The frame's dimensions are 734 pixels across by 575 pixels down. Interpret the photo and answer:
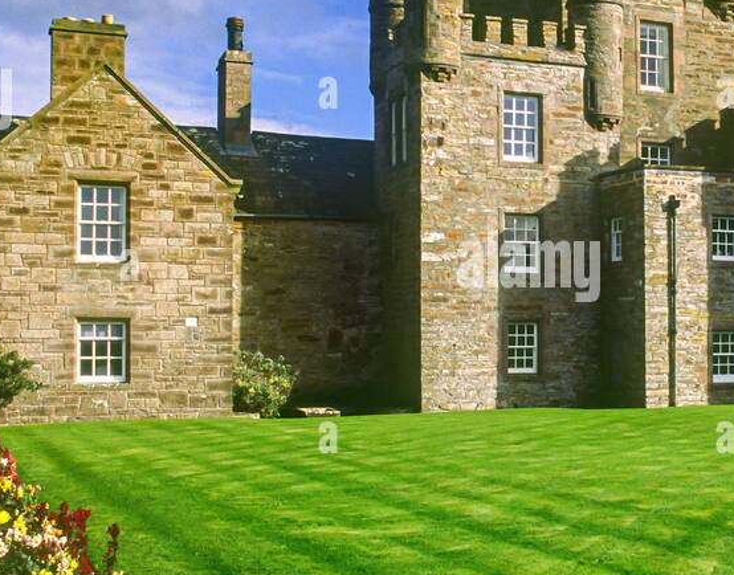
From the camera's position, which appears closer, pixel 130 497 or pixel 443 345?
pixel 130 497

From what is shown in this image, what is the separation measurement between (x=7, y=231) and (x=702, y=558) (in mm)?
22371

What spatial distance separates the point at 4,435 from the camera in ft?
81.9

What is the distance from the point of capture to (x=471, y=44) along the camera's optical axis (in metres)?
33.2

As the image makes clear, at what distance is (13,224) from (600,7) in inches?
712

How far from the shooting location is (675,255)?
103 feet

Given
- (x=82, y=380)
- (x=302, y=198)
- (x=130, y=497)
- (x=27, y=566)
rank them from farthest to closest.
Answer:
1. (x=302, y=198)
2. (x=82, y=380)
3. (x=130, y=497)
4. (x=27, y=566)

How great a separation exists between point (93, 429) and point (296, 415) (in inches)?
281

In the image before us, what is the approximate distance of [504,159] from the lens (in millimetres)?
33482

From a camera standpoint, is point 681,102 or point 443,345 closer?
point 443,345

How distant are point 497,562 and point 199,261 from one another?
20.6 m

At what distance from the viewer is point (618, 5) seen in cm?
3552

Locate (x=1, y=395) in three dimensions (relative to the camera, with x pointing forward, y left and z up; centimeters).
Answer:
(2629, 776, -235)

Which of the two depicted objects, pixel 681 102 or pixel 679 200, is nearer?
pixel 679 200

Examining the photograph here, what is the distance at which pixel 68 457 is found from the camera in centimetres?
2020

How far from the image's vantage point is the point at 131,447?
21643mm

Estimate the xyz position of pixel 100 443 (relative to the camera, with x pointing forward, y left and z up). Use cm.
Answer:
(2257, 493, -293)

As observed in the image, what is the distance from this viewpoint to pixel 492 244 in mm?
33040

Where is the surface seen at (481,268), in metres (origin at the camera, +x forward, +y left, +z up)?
(32.90, -3.28, 0.55)

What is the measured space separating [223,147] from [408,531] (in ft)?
91.6

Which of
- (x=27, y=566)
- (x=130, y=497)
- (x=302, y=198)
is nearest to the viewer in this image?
(x=27, y=566)

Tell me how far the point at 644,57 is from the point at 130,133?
17424mm

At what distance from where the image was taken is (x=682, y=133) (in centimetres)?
3813
